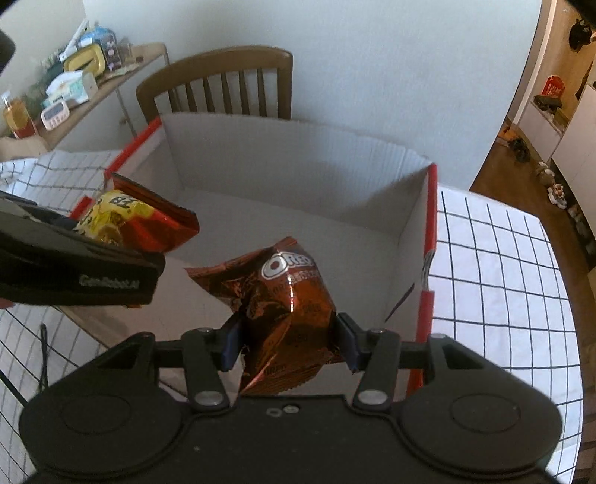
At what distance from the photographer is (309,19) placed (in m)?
0.62

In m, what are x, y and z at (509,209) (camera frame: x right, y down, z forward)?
(0.320, -0.066, 0.314)

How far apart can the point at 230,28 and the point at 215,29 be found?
51 mm

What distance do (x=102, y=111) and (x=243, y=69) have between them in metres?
0.41

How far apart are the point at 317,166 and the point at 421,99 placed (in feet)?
2.71

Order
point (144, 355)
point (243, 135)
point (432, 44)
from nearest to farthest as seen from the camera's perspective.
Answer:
point (144, 355)
point (243, 135)
point (432, 44)

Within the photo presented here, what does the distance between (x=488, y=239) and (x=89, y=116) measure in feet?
2.85

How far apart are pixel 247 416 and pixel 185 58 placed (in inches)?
32.80

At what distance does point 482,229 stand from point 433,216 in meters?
0.19

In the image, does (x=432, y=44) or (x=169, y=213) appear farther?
(x=432, y=44)

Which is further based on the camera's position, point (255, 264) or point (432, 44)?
point (432, 44)

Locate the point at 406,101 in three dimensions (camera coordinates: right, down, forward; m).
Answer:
(0.402, -0.535, 0.812)

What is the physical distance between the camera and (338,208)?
285mm

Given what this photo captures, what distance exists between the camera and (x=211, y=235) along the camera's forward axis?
293 mm

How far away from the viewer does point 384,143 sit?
0.677 feet

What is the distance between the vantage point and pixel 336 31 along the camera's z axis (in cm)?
64.7

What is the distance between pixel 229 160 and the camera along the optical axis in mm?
276

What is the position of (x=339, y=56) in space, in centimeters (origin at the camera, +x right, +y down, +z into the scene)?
(15.0, -63.7, 72.2)

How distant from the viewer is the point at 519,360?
0.20 metres

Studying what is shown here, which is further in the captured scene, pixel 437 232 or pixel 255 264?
pixel 437 232

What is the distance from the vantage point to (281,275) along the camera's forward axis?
122 millimetres

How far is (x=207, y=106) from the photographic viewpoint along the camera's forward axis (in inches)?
29.05

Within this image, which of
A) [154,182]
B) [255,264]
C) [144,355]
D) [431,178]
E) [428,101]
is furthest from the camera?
[428,101]
